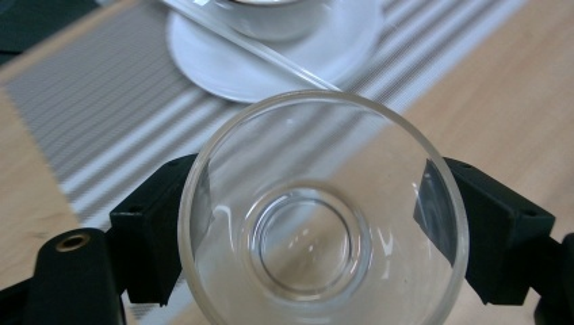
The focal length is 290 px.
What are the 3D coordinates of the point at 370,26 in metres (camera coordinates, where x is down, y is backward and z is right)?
(-0.124, -0.267, 0.076)

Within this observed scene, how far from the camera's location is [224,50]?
0.918 ft

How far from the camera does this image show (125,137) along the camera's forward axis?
10.27 inches

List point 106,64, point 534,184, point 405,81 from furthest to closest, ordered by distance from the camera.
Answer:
point 106,64
point 405,81
point 534,184

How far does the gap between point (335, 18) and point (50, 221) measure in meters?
0.307

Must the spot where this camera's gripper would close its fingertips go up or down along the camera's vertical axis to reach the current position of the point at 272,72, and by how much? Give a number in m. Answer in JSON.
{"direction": "up", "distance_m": 0.089}

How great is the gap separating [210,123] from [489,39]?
26.3 cm

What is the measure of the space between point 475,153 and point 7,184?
0.392 meters

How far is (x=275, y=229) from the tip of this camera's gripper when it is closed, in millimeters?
39

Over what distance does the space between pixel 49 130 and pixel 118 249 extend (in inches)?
10.92

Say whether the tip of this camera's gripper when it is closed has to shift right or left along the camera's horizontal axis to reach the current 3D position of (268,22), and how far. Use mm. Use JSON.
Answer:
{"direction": "left", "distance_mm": 24}

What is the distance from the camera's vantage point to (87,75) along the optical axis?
292mm

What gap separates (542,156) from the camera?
22.1 centimetres

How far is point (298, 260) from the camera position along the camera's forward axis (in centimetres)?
13.3

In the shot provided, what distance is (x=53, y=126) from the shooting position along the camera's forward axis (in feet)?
0.893

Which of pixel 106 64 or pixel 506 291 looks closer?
pixel 506 291

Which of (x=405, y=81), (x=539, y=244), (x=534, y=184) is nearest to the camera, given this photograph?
(x=539, y=244)

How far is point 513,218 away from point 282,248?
0.093 metres

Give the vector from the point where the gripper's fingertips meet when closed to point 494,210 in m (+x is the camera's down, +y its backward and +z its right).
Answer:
(0.004, 0.044, 0.040)

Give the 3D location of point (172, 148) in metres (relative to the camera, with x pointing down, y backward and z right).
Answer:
(-0.013, -0.252, -0.099)

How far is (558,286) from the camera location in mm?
60

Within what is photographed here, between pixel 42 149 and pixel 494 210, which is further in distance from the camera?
pixel 42 149

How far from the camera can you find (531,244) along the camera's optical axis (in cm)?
6.6

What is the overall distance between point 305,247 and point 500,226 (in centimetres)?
8.3

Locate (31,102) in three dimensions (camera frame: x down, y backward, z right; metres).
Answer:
(-0.059, -0.286, -0.250)

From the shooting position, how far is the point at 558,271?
0.201ft

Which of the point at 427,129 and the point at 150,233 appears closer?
the point at 150,233
